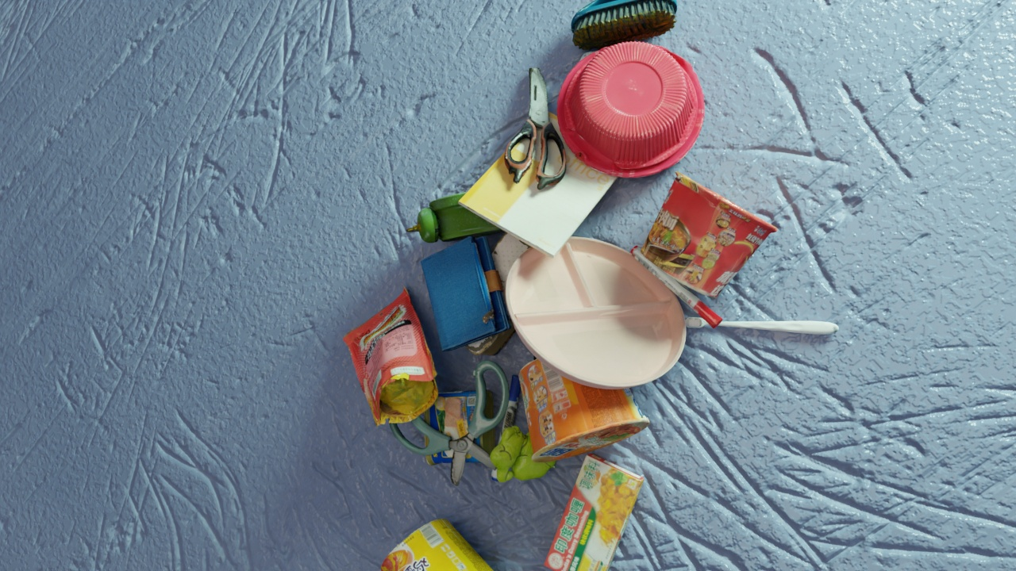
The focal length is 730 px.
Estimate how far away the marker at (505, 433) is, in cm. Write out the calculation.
Opposite edges: (519, 379), (492, 476)
Physical size across the line of sight ~ 13.8 cm
Size in pixels = sqrt((519 - 492)**2 + (476 - 379)**2) = 101 px
Depth = focal length * physical size / size in pixels = 730 * 13.8 / 101 = 99.7 cm
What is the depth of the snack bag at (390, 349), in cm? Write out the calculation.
Opposite edges: (376, 314), (414, 419)
Physical size across the line of sight ~ 15.5 cm
Size in pixels = sqrt((414 - 376)**2 + (419 - 314)**2) = 112 px
Depth = focal length * physical size / size in pixels = 730 * 15.5 / 112 = 101.0 cm
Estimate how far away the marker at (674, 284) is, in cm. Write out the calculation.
Opposite edges: (633, 247), (719, 325)
Physical size across the line of sight ~ 14.7 cm
Size in pixels = sqrt((719 - 633)**2 + (325 - 247)**2) = 116 px
Depth = focal length * physical size / size in pixels = 730 * 14.7 / 116 = 92.5 cm
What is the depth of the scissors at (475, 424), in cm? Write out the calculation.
Opposite edges: (398, 440), (503, 370)
Physical size across the line of sight ~ 16.8 cm
Size in pixels = sqrt((503 - 398)**2 + (440 - 370)**2) = 126 px
Depth = focal length * physical size / size in pixels = 730 * 16.8 / 126 = 97.3 cm
